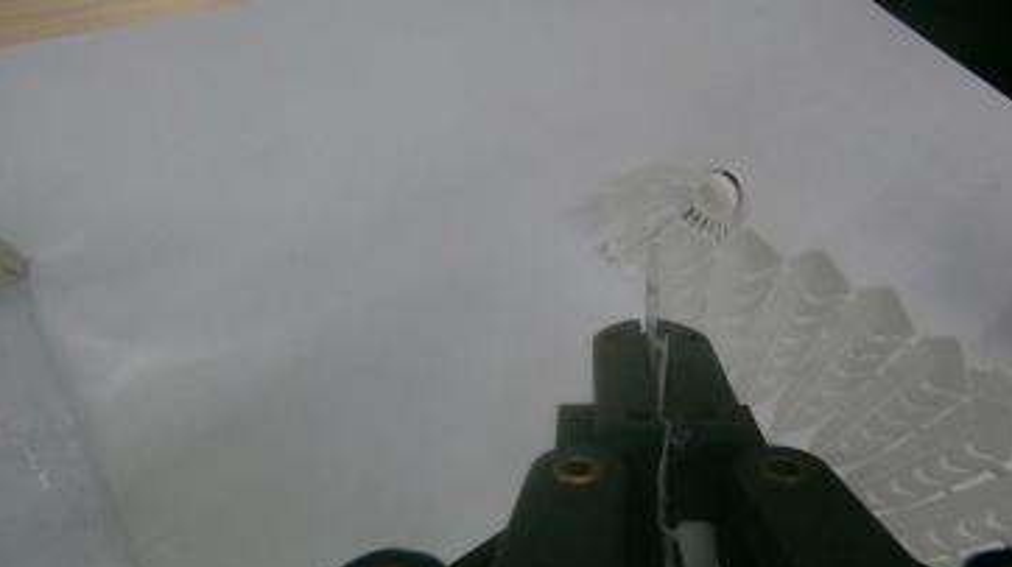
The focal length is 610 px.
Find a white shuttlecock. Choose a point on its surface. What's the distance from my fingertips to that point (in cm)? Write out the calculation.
Where the fingertips would meet: pixel (639, 375), depth ≈ 11.4 cm
White shuttlecock: pixel (672, 194), depth ≈ 30.7 cm
Forward = object depth − fingertip depth = 30.7 − 11.4 = 19.3 cm
Right of the fingertips ≈ 3.3 cm
Down from the fingertips ≈ -7.9 cm
Total distance = √(forward² + right² + down²) = √(19.3² + 3.3² + (-7.9)²) = 21.1 cm
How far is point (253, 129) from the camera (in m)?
0.291
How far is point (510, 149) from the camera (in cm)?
31.8
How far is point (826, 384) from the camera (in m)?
0.163
